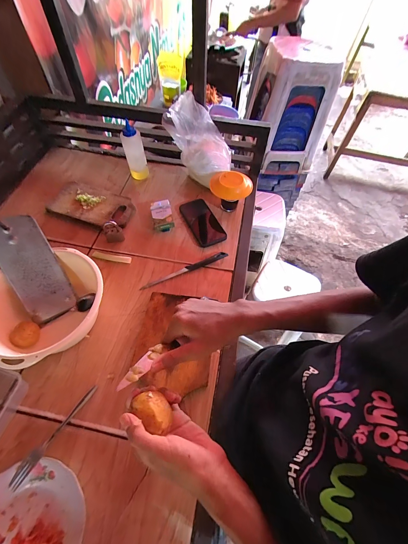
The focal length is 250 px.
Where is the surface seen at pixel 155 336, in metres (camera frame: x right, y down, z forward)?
(-0.106, 0.140, 0.540)

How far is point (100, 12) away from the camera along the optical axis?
1.003 m

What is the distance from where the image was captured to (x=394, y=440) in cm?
15.3

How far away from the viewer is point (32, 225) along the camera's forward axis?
542 millimetres

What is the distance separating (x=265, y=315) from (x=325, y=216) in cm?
212.9

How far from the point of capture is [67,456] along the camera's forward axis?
0.444 metres

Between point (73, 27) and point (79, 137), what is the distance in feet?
1.191

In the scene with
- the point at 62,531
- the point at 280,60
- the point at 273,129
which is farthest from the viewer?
the point at 273,129

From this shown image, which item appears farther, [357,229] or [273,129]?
[357,229]

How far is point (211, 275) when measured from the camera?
0.650 m

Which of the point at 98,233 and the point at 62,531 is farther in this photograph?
the point at 98,233

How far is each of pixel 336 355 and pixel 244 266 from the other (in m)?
0.399

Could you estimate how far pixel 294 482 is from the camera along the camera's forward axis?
0.213 m

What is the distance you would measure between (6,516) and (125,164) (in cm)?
89.9

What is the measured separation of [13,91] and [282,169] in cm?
122.7

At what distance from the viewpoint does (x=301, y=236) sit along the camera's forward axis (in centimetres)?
200.8

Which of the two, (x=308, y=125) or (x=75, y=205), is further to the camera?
(x=308, y=125)

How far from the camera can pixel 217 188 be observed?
680 mm

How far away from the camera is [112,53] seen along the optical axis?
1.157 metres

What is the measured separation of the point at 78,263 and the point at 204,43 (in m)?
0.569

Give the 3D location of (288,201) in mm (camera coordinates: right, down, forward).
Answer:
(522, -436, 1547)

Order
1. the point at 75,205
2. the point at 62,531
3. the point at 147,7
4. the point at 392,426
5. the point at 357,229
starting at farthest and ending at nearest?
the point at 357,229
the point at 147,7
the point at 75,205
the point at 62,531
the point at 392,426

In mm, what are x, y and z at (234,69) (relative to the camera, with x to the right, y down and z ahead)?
(238, -1602, 1972)
